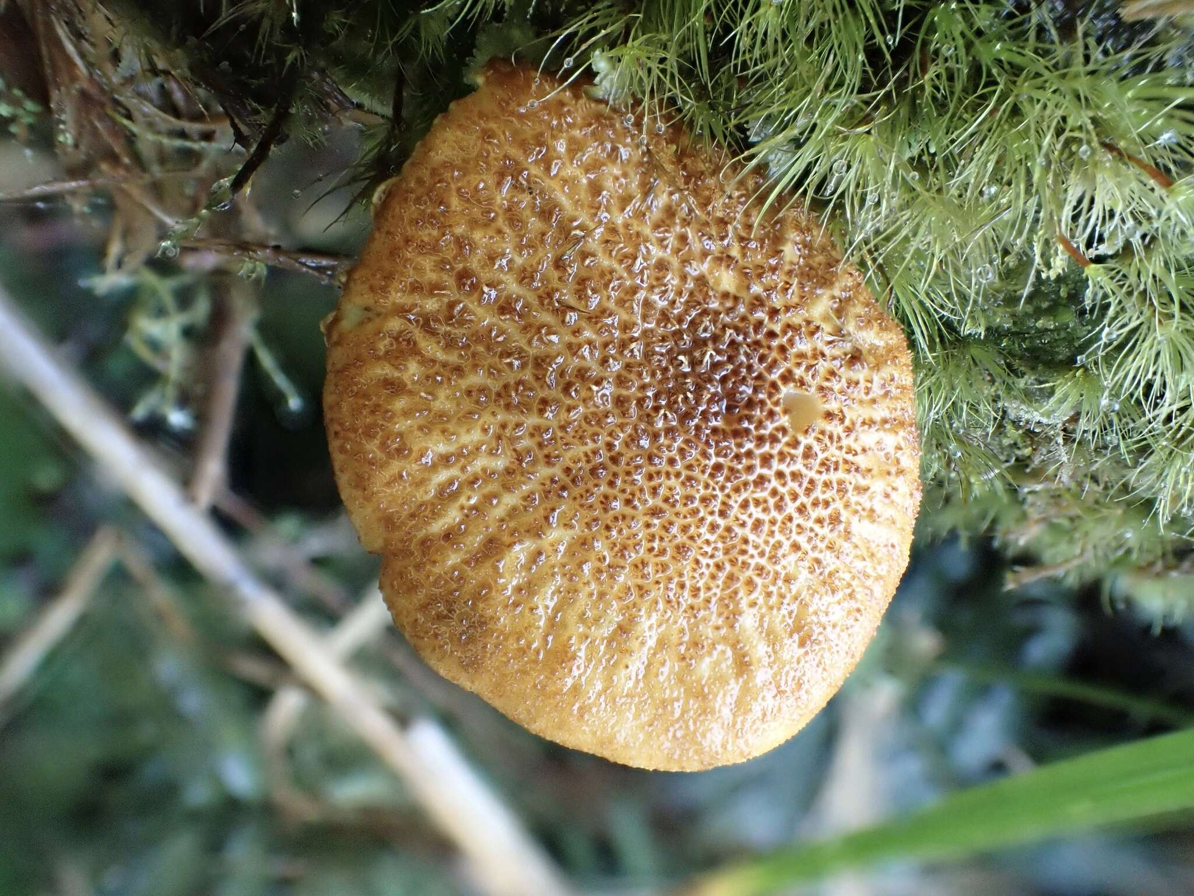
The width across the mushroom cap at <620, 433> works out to 4.4 cm.
